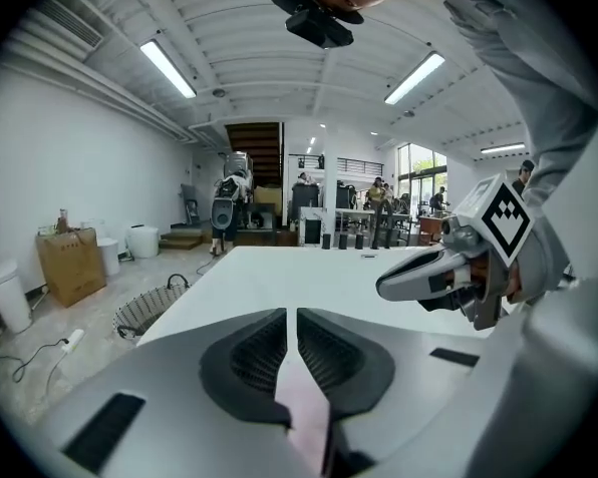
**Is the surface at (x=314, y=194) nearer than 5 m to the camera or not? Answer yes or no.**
Yes

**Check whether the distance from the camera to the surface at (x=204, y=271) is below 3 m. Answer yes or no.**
Yes

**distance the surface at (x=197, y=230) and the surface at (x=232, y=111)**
Around 2.63 m, point to point.

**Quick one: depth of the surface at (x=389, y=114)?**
It's about 2.40 m away.

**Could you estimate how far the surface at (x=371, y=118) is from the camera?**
That's 2.68 m.

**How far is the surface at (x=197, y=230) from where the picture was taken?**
It's about 2.89 m away.

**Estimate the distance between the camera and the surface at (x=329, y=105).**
Its depth is about 2.43 m.

